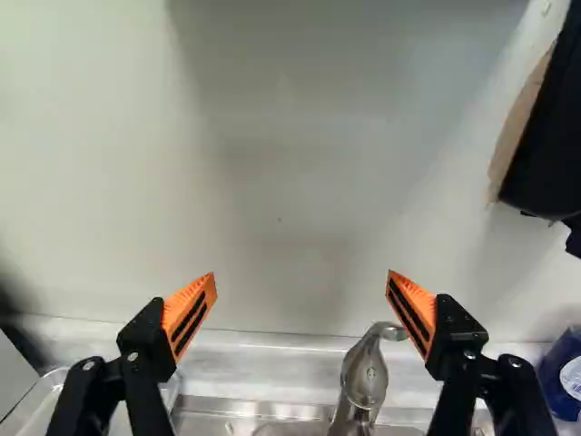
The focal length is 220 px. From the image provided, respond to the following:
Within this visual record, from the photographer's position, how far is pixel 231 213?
26.3cm

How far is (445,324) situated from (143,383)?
0.144 metres

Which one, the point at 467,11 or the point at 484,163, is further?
the point at 484,163

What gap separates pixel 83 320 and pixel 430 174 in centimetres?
56.3

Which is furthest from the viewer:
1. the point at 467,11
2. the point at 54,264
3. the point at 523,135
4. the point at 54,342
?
the point at 54,342

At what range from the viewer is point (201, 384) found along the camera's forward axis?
363 millimetres

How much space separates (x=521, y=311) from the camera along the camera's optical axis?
32.0 cm

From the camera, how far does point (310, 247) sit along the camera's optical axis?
0.281 metres

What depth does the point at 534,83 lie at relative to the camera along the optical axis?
7.61 inches

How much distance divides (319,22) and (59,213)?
1.221 ft

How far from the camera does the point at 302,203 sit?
0.254m

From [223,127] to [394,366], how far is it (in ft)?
1.358

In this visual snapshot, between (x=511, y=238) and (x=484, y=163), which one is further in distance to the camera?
(x=511, y=238)

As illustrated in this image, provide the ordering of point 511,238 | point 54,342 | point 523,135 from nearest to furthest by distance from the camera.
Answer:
point 523,135, point 511,238, point 54,342

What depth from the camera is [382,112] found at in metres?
0.210

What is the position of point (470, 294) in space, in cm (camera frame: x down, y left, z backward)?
(9.8, -24.6, -30.8)

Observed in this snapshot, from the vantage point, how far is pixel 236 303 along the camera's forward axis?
1.079ft

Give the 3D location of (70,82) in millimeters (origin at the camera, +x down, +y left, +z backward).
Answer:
(-143, 226, -207)

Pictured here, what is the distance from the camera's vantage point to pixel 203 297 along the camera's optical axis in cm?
16.4

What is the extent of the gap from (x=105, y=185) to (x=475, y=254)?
0.464 m

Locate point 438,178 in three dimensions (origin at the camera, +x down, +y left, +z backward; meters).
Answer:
(-0.052, -0.153, -0.237)

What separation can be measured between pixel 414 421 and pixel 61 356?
1.933 ft

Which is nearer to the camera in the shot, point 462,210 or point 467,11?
point 467,11
